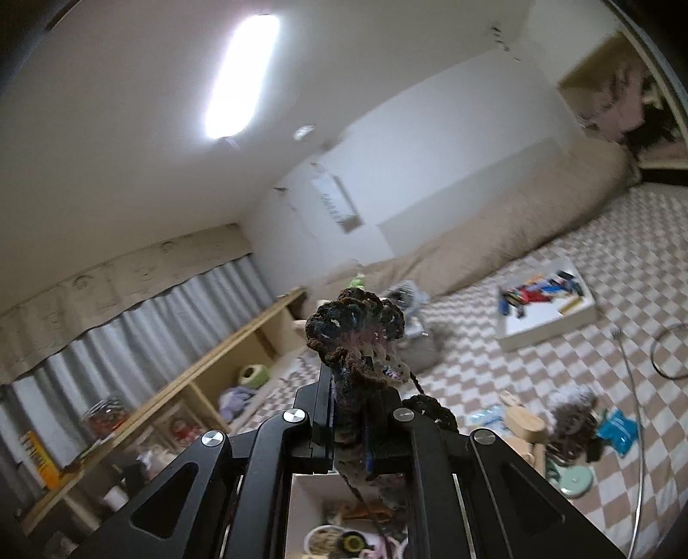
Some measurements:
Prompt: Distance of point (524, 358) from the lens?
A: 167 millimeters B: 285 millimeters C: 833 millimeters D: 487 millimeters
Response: D: 487 millimeters

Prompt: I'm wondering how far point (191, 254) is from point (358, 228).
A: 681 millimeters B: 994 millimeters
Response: B: 994 millimeters

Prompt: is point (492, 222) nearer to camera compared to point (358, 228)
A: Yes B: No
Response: A: Yes

